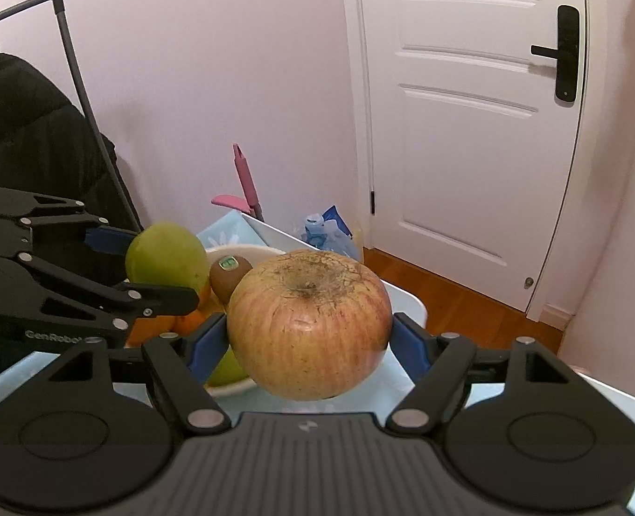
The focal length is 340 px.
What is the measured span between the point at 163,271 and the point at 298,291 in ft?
0.352

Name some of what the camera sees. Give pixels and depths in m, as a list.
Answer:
- large apple (308, 324): 0.113 m

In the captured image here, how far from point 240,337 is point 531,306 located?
137.5cm

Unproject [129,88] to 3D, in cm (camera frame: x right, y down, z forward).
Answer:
(-43.2, -38.4, 64.6)

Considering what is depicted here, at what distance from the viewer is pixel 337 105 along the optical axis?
1.192 meters

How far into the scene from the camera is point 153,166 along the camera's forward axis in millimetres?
780

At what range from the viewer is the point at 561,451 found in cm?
4.2

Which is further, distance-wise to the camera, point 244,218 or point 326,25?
point 326,25

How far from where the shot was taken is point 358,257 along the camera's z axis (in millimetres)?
1067

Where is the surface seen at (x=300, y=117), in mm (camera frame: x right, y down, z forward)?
(-55, -464, 1086)

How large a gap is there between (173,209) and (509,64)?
3.446ft

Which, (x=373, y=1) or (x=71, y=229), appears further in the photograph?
(x=373, y=1)

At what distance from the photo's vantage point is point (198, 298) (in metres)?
0.198

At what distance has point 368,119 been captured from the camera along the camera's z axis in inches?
49.60

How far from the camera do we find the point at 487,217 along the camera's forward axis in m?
1.135

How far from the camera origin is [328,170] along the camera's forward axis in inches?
51.07

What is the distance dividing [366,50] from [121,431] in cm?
131.5

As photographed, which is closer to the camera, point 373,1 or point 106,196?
point 106,196
